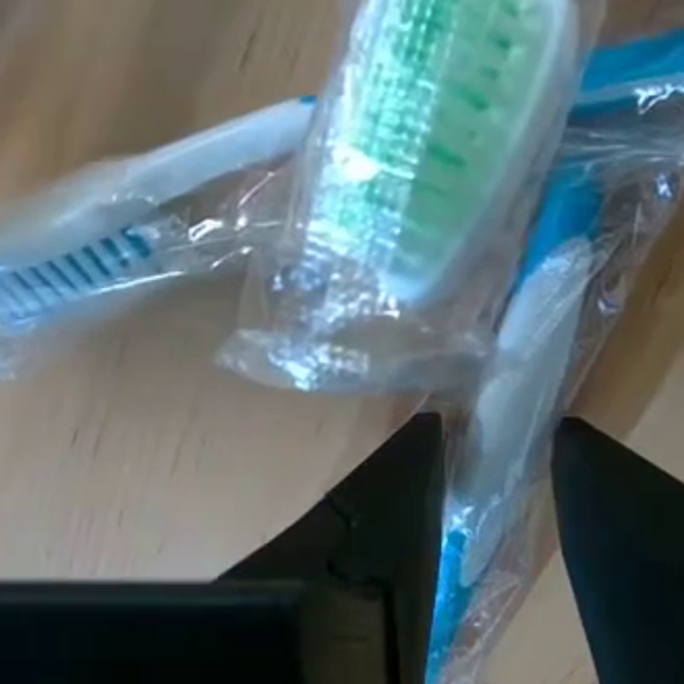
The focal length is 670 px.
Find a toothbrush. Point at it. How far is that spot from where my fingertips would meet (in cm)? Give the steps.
Where the fingertips would meet: at (499, 458), depth ≈ 11.0 cm
Toothbrush: at (90, 239), depth ≈ 8.5 cm
Forward = object depth - fingertip depth = 8.5 - 11.0 = -2.5 cm
Right of the fingertips ≈ -5.4 cm
Down from the fingertips ≈ -3.2 cm
Straight-line distance = √(forward² + right² + down²) = √((-2.5)² + (-5.4)² + (-3.2)²) = 6.8 cm
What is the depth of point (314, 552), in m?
0.064
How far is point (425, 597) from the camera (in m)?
0.086
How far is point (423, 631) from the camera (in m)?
0.085
